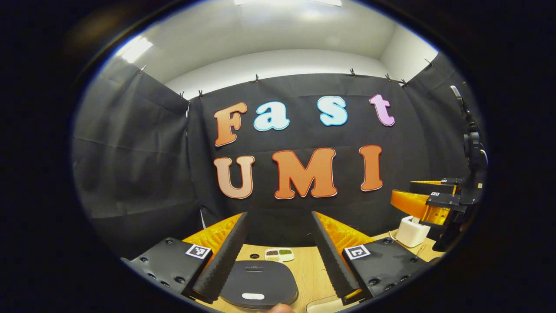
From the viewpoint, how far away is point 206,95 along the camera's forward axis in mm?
1102

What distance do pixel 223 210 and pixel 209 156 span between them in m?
0.50

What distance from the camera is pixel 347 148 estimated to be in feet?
2.44

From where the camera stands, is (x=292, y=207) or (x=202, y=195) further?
(x=202, y=195)

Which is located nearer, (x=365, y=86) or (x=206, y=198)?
(x=365, y=86)

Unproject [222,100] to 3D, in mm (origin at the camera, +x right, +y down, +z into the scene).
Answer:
(-505, -583, 1066)

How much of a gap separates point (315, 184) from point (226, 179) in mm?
597

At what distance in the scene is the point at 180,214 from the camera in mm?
732

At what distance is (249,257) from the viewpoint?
62.3cm

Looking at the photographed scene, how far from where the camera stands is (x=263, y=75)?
1138mm

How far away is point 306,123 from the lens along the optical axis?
0.81 metres

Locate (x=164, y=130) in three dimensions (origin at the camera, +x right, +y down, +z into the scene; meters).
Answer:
(-0.863, -0.240, 0.763)

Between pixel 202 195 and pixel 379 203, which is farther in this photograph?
pixel 202 195

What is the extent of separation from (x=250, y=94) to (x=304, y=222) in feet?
3.71

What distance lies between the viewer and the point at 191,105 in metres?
1.07

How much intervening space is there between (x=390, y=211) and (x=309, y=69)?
1478 millimetres

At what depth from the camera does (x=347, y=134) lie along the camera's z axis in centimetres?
76.0
